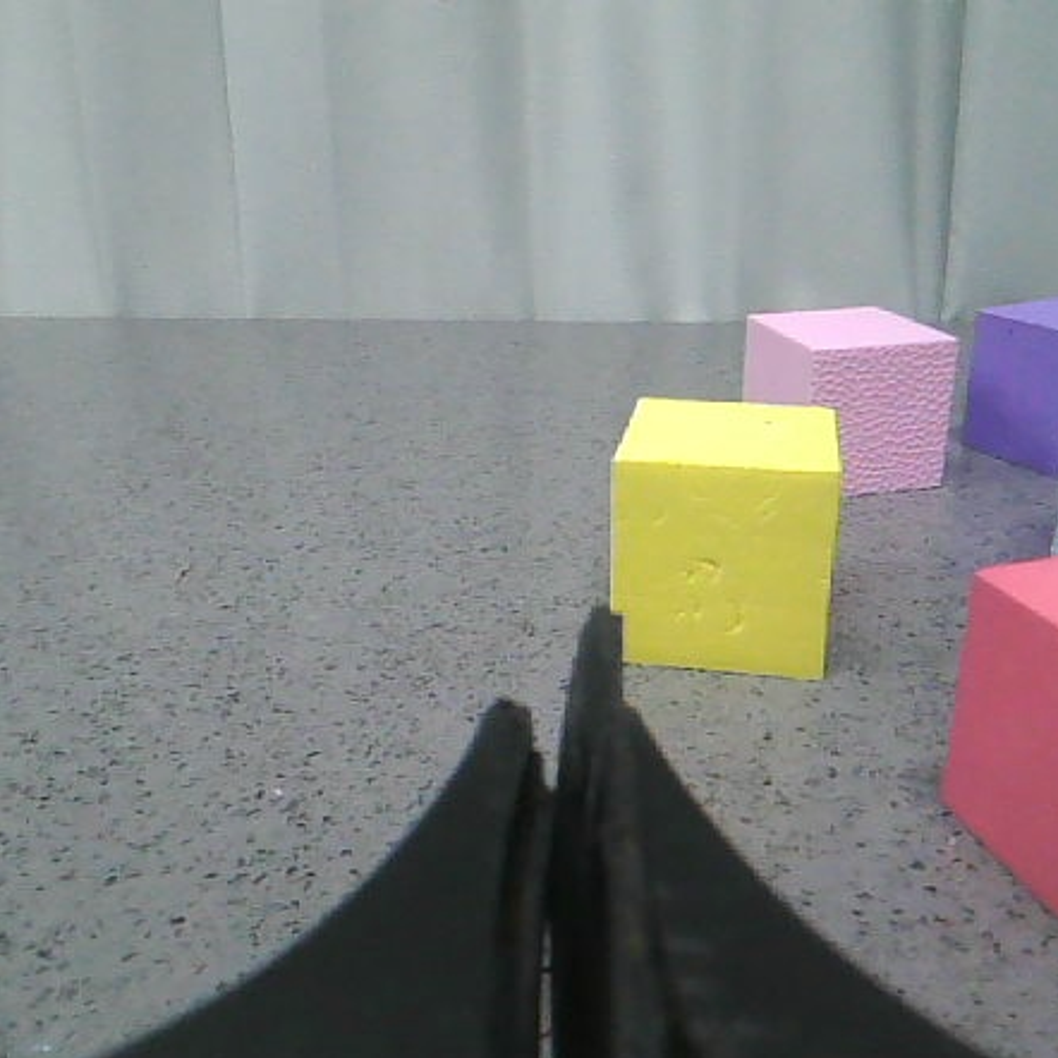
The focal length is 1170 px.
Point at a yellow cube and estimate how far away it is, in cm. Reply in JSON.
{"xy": [728, 489], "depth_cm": 30.9}
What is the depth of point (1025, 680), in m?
0.24
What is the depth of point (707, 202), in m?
0.73
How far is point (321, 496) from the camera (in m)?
0.46
